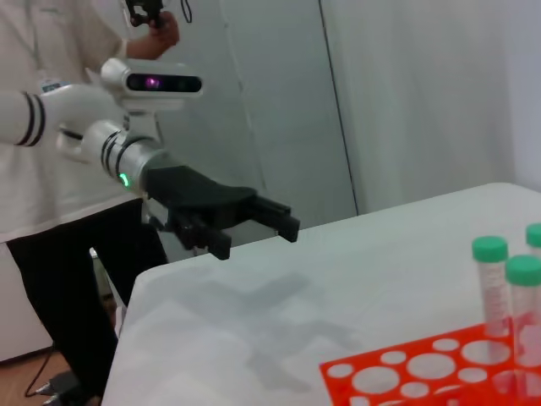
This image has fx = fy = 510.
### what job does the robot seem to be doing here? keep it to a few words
handling capped tubes in a rack

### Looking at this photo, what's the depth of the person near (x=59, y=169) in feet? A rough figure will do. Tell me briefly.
Approximately 4 feet.

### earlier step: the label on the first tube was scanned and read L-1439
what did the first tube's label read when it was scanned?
it read L-1439

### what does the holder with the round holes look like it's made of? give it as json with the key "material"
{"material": "plastic"}

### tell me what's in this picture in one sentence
a white robot arm with a black gripper reaches over a white table with green-capped clear tubes in a red rack, while a person stands behind it.

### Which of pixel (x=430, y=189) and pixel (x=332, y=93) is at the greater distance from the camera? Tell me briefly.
Pixel (x=332, y=93) is deeper.

